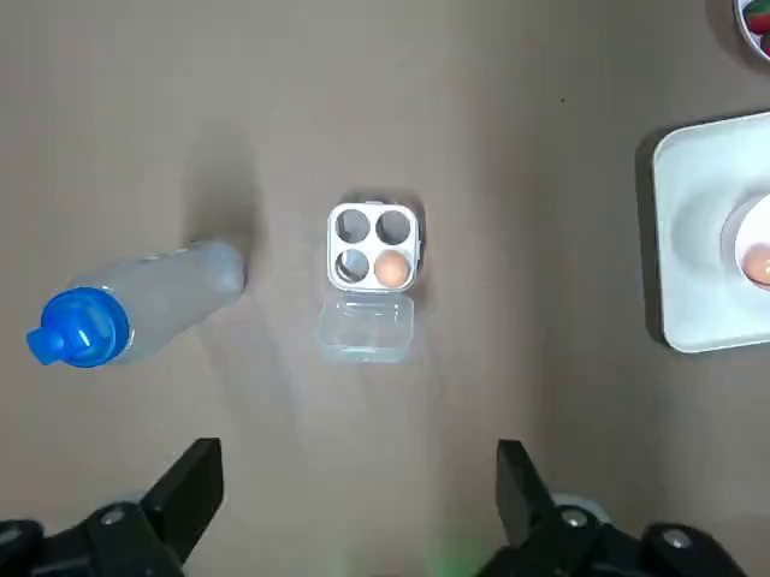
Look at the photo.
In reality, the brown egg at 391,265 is 0.040 metres wide.
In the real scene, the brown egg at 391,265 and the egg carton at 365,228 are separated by 0.057 metres, point to point.
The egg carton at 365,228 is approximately 0.107 metres in width.
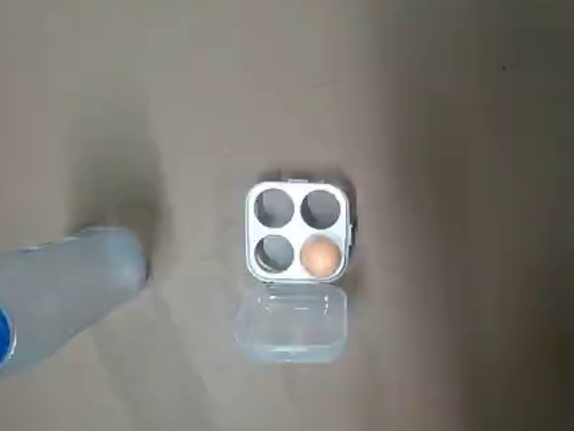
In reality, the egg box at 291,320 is 0.099 metres wide.
